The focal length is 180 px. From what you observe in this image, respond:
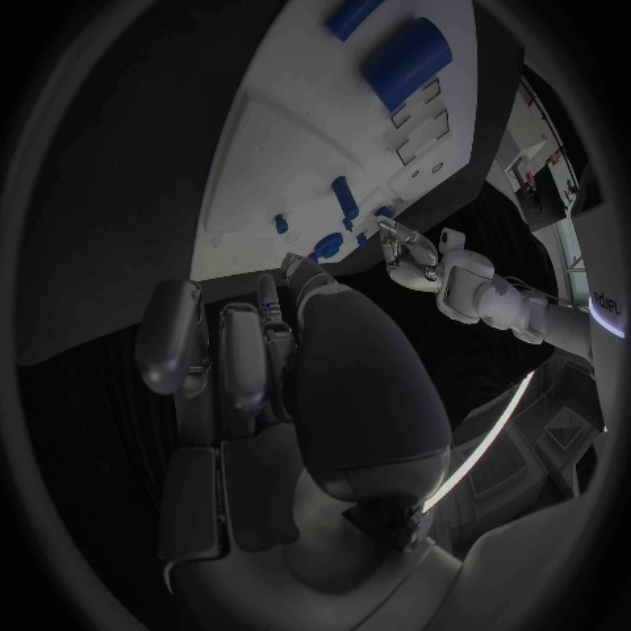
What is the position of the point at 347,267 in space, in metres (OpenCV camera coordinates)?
(0.136, -0.140, 0.633)

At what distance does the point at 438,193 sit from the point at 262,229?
0.42m

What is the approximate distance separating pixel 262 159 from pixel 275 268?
0.24 meters

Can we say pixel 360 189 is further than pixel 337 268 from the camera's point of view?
No

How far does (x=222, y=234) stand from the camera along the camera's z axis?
18.1cm

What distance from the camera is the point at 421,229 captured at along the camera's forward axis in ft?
1.80

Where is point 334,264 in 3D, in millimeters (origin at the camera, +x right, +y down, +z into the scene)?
(72, -121, 524)

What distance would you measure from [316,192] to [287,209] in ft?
0.11

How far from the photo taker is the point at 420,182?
0.780ft

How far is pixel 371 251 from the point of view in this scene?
0.57 m

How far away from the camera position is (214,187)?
0.11m

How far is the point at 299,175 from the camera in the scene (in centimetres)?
14.1

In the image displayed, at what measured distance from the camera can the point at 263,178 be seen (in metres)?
0.13

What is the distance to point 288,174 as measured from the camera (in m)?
0.14

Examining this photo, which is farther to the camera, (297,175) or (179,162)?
(297,175)

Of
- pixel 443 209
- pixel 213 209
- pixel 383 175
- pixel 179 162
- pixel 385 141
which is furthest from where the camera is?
pixel 443 209

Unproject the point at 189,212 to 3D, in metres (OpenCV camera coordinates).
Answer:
(-0.119, -0.081, 0.137)

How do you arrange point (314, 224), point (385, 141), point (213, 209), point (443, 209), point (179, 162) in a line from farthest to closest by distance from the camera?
point (443, 209)
point (314, 224)
point (385, 141)
point (213, 209)
point (179, 162)

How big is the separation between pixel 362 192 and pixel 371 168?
42 mm

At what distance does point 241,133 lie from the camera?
0.09 metres

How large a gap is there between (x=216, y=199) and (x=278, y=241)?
138mm

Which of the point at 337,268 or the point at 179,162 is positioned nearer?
the point at 179,162

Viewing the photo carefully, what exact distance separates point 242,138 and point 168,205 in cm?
8.9
